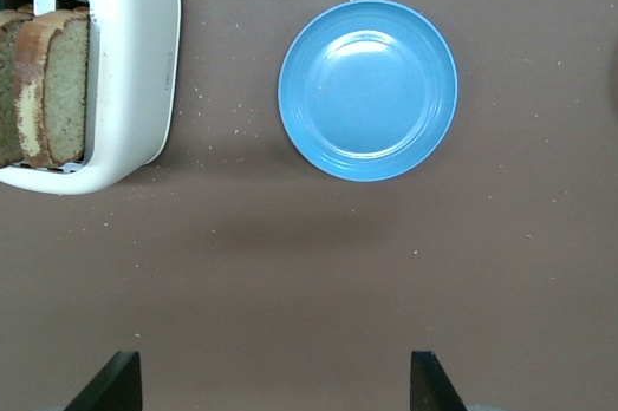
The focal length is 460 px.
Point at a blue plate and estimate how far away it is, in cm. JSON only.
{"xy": [369, 76], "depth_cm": 51.8}
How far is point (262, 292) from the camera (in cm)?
59.4
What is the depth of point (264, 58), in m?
0.516
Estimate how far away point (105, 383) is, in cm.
12.7
